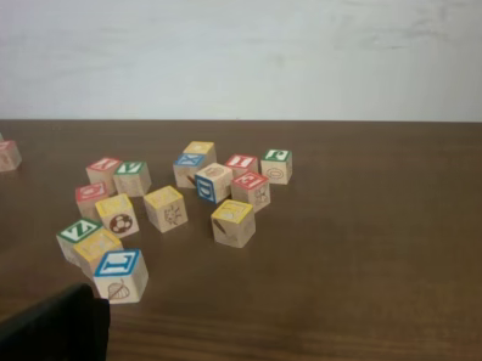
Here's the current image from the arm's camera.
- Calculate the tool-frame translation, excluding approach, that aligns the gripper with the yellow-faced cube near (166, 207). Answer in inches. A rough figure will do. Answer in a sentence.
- To line the gripper up with the yellow-faced cube near (166, 207) in its own frame, it should move 5 inches left and 5 inches down.
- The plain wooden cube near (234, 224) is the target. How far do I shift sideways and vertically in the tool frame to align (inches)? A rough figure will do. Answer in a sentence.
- Aligning the claw with the plain wooden cube near (234, 224) in the end effector's frame takes 2 inches left and 5 inches down.
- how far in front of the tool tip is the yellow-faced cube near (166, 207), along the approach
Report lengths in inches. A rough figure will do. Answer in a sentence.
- To be level with the yellow-faced cube near (166, 207), the gripper must still advance 10 inches.
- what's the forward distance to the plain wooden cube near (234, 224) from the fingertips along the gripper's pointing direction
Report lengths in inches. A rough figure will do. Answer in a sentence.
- The plain wooden cube near (234, 224) lies ahead of the gripper tips, along the gripper axis, by 9 inches.
